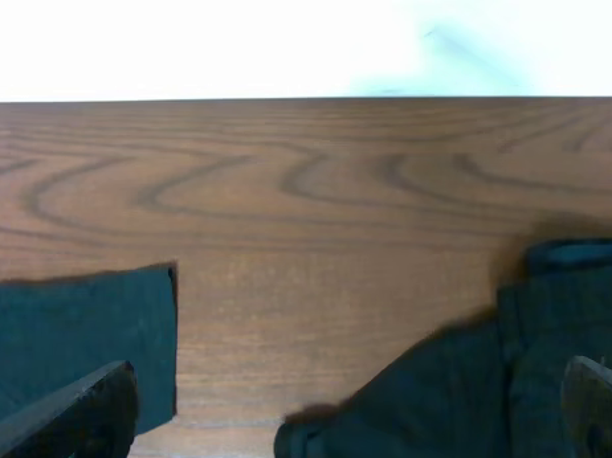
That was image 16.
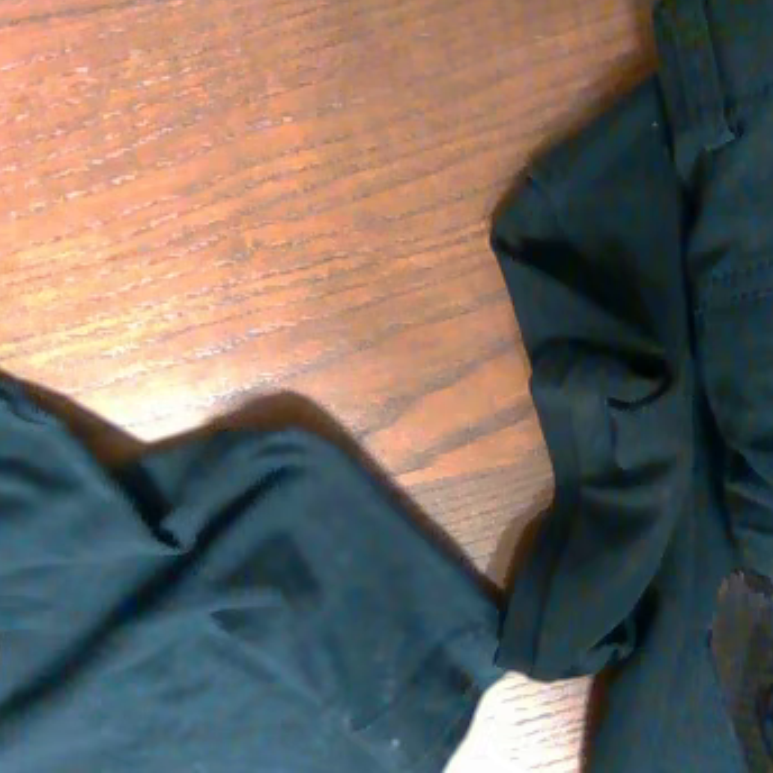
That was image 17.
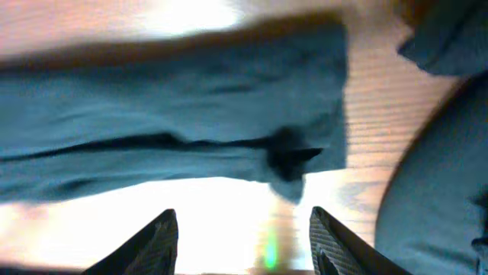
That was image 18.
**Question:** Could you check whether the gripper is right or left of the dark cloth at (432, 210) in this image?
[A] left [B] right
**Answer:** A

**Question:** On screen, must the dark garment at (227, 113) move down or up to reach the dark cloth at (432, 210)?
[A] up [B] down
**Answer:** B

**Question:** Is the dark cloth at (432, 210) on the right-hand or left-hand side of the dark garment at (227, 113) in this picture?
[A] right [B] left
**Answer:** A

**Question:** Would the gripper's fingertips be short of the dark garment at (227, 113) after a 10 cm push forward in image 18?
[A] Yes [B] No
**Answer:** B

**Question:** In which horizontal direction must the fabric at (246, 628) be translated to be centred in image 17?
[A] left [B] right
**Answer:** B

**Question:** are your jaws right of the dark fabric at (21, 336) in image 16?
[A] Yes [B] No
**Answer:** A

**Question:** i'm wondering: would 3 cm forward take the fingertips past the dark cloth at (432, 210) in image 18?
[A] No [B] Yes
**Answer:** A

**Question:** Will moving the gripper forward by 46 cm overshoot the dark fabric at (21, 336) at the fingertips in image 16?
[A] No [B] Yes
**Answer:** B

